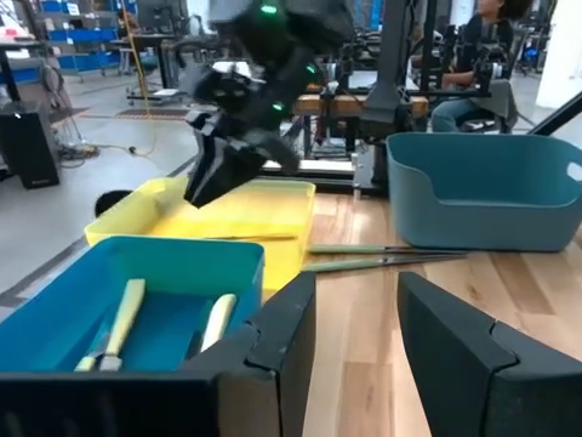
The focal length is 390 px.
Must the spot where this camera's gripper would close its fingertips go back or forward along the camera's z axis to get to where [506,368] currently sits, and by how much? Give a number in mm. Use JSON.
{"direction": "back", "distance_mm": 53}

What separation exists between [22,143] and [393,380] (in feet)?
11.69

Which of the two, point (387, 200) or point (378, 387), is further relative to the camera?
point (387, 200)

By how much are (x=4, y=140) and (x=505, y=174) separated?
3.52 metres

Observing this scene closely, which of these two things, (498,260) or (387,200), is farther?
(387,200)

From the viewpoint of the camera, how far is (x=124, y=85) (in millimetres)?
5878

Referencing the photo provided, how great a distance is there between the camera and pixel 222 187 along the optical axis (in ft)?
1.40

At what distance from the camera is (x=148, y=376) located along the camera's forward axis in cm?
3.5

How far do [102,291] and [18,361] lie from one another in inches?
4.33

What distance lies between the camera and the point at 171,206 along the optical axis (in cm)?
64.9

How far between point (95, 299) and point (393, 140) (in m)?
0.47

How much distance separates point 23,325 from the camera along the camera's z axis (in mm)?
349

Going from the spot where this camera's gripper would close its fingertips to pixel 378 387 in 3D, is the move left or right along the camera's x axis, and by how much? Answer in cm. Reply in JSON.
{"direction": "right", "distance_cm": 5.6}

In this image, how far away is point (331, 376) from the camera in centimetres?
34.4

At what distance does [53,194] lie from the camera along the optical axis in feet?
10.18

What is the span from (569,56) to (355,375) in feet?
15.95

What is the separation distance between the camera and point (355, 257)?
522mm

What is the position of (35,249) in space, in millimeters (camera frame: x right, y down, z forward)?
(-1453, 177, 2368)

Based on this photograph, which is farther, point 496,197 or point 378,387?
point 496,197

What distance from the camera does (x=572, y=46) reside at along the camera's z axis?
3787 millimetres

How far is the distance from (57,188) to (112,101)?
2720 millimetres

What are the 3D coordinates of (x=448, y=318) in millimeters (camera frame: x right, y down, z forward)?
(31, 19, 74)

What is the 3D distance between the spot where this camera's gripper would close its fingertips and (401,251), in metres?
0.44

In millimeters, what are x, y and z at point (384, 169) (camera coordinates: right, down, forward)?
(168, -87, 687)

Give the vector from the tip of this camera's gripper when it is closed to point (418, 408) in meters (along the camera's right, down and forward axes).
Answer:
(0.084, 0.134, 0.200)

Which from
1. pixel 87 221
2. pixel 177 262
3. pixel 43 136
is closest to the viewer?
pixel 177 262

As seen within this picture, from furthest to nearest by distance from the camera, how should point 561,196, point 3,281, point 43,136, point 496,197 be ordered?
point 43,136
point 3,281
point 496,197
point 561,196
